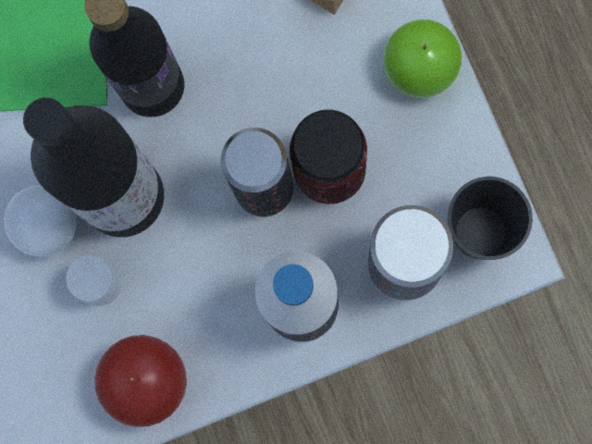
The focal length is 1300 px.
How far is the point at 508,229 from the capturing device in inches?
44.77

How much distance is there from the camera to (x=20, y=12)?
1.198 m

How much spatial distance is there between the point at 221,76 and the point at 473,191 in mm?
257

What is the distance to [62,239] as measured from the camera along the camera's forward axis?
1.124 m

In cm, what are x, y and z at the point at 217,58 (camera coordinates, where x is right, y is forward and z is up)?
(-7.1, 118.8, 14.9)

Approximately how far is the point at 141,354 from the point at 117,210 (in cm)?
12.6

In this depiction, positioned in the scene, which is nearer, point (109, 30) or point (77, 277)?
point (109, 30)

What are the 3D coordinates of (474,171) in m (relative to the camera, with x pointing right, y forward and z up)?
(0.159, 1.162, 0.045)

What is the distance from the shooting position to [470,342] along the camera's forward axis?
197.4cm

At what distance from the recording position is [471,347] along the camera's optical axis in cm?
197.2

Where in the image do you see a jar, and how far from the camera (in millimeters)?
(328, 156), 1059 millimeters

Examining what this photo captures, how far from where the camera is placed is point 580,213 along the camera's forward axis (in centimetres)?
199.6

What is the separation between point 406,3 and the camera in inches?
46.78

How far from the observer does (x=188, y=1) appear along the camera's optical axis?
1.197m

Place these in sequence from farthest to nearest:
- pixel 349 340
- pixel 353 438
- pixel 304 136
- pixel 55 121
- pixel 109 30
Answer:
pixel 353 438 > pixel 349 340 > pixel 304 136 > pixel 109 30 > pixel 55 121

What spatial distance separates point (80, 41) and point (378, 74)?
0.274m

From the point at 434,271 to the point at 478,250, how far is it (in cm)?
13.1

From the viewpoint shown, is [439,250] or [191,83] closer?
[439,250]
